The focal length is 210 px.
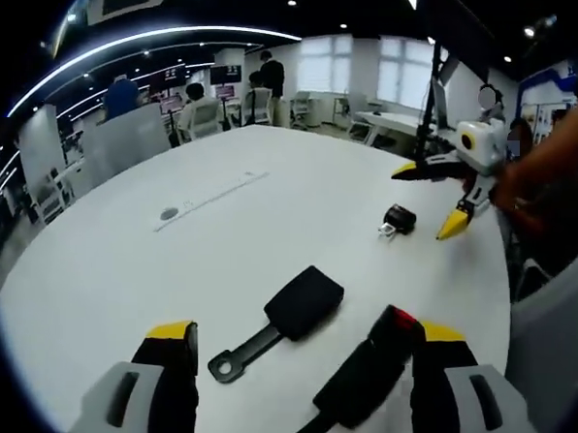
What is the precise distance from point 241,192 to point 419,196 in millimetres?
397

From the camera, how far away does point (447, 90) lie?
2.23m

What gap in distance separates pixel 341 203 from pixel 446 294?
24.3 centimetres

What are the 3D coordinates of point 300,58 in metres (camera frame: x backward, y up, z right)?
(-3.904, 3.855, 0.196)

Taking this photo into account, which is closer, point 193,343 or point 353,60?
point 193,343

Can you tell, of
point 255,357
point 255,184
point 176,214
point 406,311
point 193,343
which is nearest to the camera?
point 193,343

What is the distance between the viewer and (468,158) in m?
0.20

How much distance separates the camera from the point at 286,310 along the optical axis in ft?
0.59

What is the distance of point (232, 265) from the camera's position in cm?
26.0

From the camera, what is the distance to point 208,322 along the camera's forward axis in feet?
0.63

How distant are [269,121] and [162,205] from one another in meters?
2.71

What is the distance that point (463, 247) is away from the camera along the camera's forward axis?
26.4 cm

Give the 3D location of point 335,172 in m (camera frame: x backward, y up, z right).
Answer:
(-0.490, 0.108, 0.113)

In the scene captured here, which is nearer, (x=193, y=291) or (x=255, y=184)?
(x=193, y=291)

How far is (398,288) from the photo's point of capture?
0.22 metres

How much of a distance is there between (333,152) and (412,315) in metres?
0.54

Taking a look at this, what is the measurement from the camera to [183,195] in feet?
1.38

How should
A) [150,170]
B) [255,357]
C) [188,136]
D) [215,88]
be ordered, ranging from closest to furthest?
[255,357] → [150,170] → [188,136] → [215,88]

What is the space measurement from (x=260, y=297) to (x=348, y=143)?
0.67 metres

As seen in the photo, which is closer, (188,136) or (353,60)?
(188,136)

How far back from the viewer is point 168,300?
0.21 meters

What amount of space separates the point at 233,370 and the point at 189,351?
0.367 ft

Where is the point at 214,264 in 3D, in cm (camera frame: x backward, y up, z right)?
(-26.1, -6.5, -10.2)
